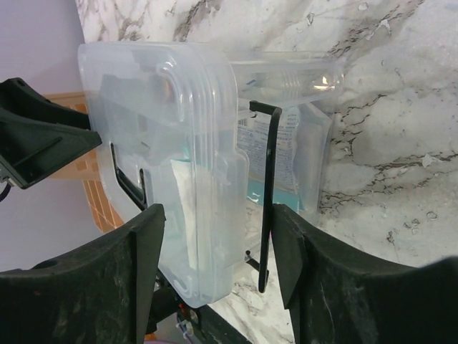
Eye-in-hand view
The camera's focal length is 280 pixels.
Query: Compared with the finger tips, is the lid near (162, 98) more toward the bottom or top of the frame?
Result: Top.
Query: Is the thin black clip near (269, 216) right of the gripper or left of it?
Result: Right.
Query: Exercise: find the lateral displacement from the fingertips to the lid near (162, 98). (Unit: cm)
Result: 3.0 centimetres left.
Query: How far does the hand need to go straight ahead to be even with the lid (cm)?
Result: 4.9 centimetres.
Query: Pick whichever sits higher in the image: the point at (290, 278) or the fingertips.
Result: The fingertips.
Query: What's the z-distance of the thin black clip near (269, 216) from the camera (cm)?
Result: 14.7 centimetres.
